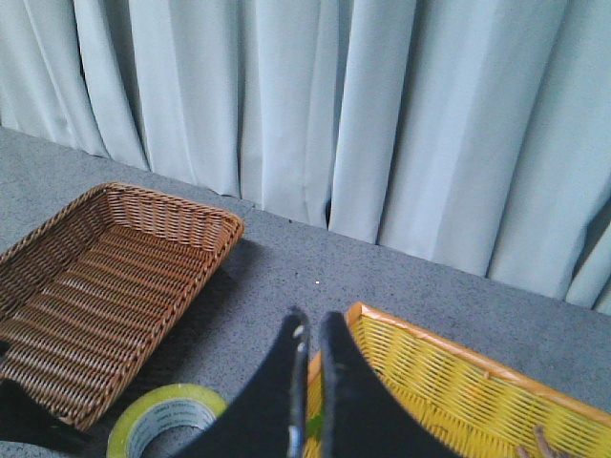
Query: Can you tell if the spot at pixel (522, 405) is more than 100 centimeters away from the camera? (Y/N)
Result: N
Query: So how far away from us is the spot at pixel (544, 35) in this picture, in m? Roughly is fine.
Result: The camera is separated from the spot at pixel (544, 35) by 0.48 meters.
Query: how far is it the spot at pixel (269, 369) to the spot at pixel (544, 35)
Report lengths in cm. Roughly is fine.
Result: In the real scene, the spot at pixel (269, 369) and the spot at pixel (544, 35) are separated by 52 centimeters, point to point.
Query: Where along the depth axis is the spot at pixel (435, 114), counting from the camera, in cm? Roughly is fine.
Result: In camera coordinates, the spot at pixel (435, 114) has a depth of 58 centimeters.
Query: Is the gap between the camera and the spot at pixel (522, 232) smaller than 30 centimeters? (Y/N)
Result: N
